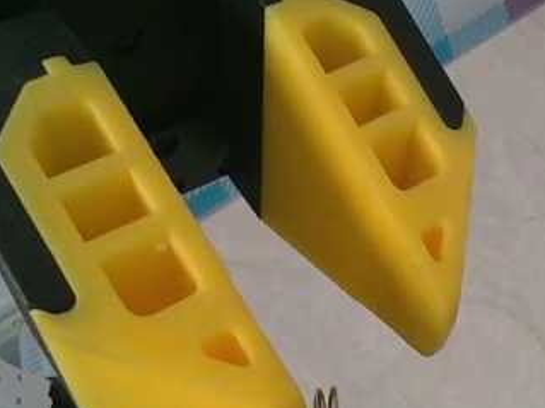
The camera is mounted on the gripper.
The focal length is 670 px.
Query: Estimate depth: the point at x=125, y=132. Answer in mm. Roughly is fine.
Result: 102 mm
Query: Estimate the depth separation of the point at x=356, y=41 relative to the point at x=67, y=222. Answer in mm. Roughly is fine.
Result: 27 mm
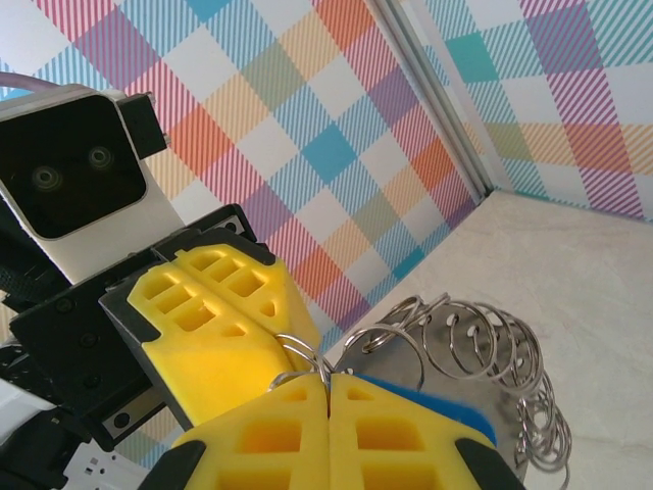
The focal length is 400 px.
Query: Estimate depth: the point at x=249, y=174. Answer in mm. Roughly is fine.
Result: 736 mm
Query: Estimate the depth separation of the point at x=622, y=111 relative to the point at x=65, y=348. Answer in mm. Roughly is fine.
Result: 388 mm
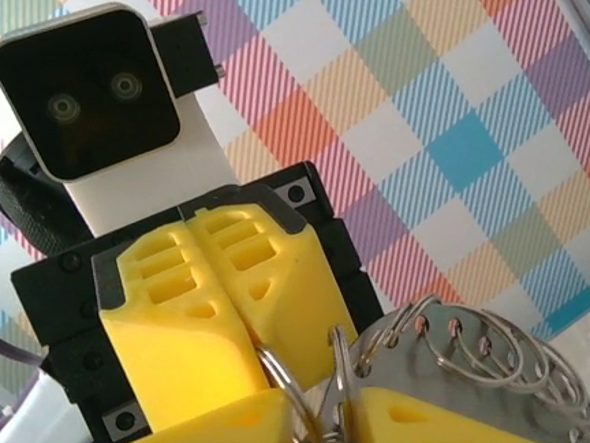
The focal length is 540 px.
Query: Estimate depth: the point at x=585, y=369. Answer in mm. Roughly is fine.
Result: 697 mm
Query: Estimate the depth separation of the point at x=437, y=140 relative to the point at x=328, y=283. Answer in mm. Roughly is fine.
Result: 629 mm
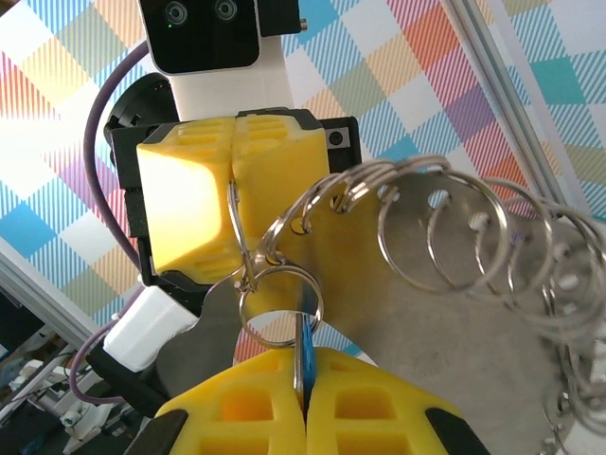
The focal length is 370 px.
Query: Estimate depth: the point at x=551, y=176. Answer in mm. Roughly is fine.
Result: 807 mm
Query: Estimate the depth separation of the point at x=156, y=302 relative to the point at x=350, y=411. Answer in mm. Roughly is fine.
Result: 254 mm
